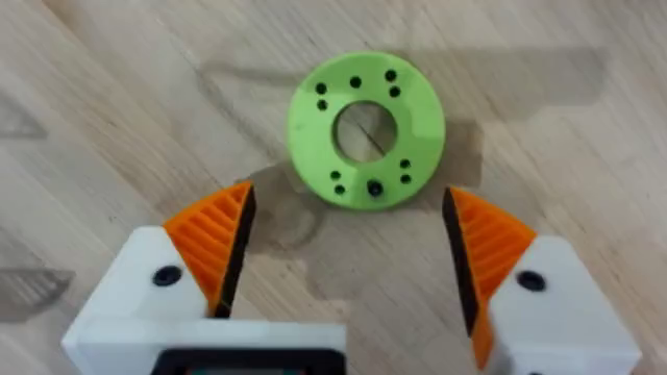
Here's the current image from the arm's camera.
Between the spot at pixel (x=40, y=184) and the spot at pixel (x=551, y=71), the one closer to the camera is the spot at pixel (x=551, y=71).
Between the spot at pixel (x=405, y=156) and the spot at pixel (x=43, y=271), the one closer to the camera is the spot at pixel (x=405, y=156).
Between the spot at pixel (x=42, y=88) and the spot at pixel (x=378, y=72), the one closer to the camera is the spot at pixel (x=378, y=72).
The distance from the camera to the round lime-green plastic disc seen at (x=366, y=129) is 9.1 inches.
